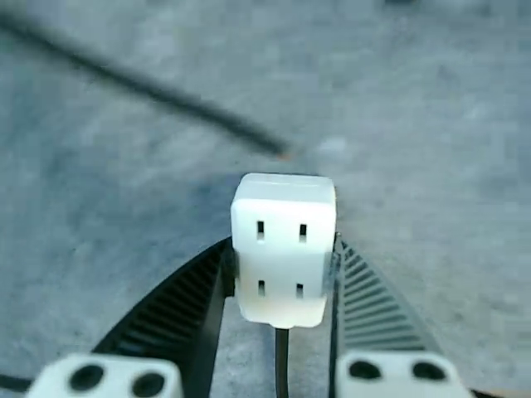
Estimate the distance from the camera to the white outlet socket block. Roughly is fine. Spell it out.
five inches
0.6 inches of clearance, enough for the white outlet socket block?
no
